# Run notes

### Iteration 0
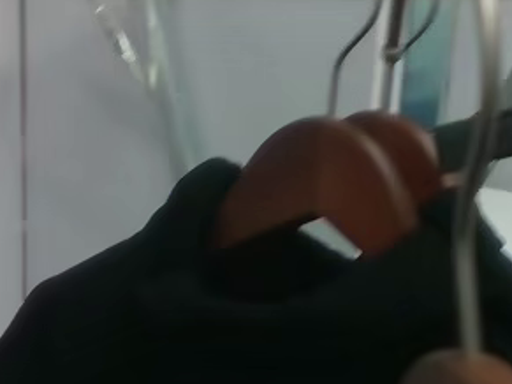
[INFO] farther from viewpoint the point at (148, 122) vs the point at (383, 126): point at (148, 122)
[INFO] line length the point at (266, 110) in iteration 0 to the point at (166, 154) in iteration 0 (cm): 14.7

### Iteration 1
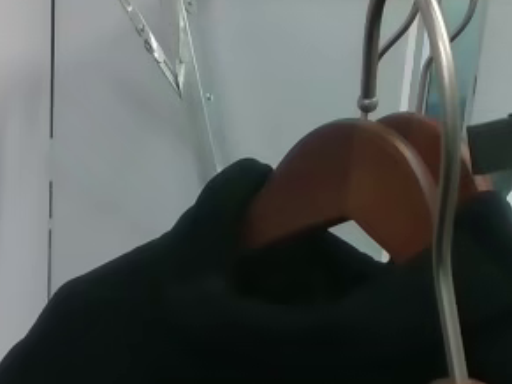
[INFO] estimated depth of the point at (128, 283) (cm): 54.5
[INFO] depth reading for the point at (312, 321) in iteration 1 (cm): 44.2
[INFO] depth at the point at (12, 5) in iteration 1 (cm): 111.8
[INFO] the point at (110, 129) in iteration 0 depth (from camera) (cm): 112.1
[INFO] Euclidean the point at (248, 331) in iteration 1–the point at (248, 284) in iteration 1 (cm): 5.8
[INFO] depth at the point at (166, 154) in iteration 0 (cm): 108.0
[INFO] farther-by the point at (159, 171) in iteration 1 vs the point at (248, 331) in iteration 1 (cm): 65.3
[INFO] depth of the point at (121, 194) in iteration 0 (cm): 113.0
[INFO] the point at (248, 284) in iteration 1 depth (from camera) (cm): 51.9
